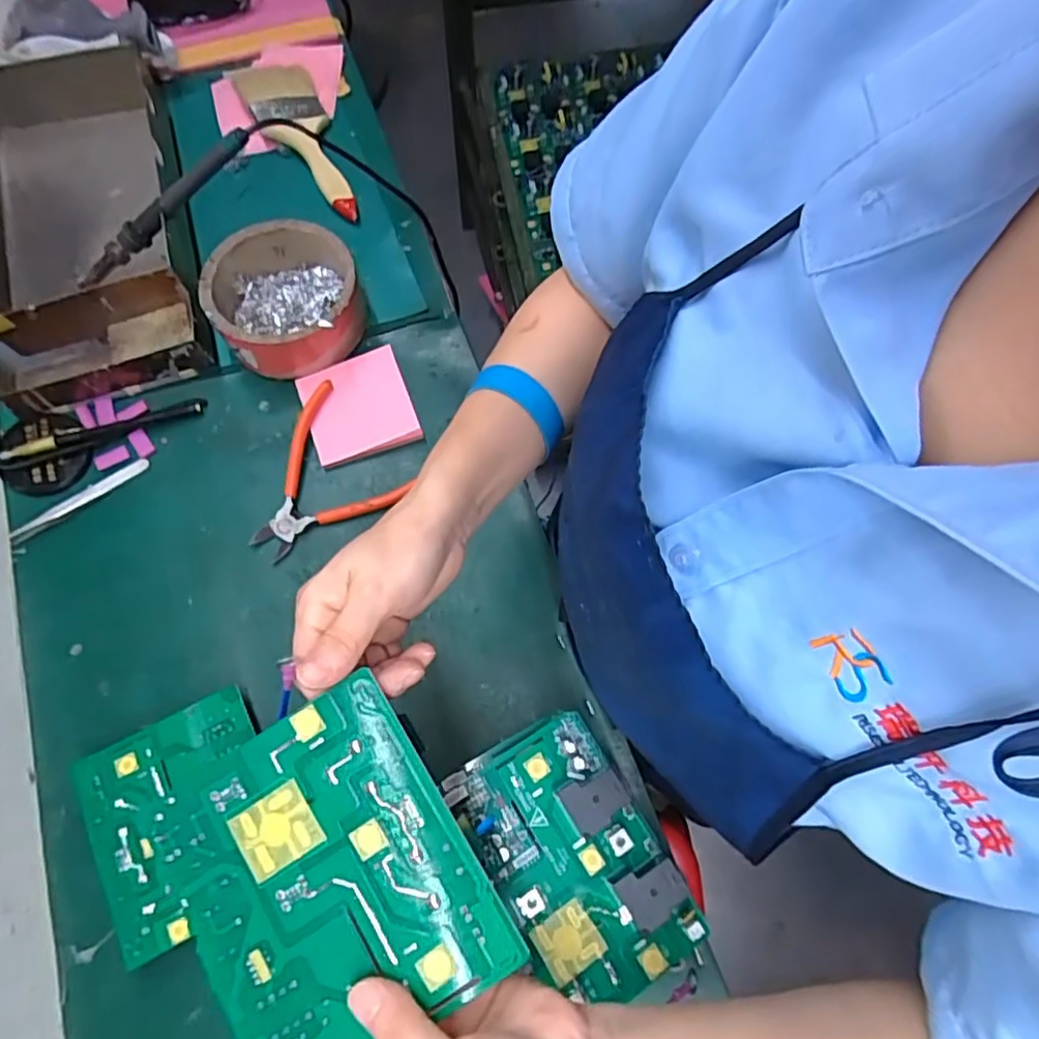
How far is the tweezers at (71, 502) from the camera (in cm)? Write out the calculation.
Edges: (9, 542), (148, 460)
Physical span across the line of sight ≈ 12.7 cm
Span in pixels = sqrt((148 - 9)^2 + (542 - 460)^2) = 161 px
Focal length ≈ 640 px
Depth = focal length * physical span / span in pixels = 640 * 12.7 / 161 = 50.5 cm
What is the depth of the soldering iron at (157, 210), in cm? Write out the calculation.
Edges: (79, 285), (249, 138)
Physical span across the line of sight ≈ 18.3 cm
Span in pixels = sqrt((249 - 79)^2 + (285 - 138)^2) = 225 px
Depth = focal length * physical span / span in pixels = 640 * 18.3 / 225 = 52.1 cm
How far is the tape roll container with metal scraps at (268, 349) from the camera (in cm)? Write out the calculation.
Edges: (199, 299), (364, 299)
Physical span across the line of sight ≈ 13.9 cm
Span in pixels = 364 - 199 = 165 px
Depth = focal length * physical span / span in pixels = 640 * 13.9 / 165 = 53.9 cm
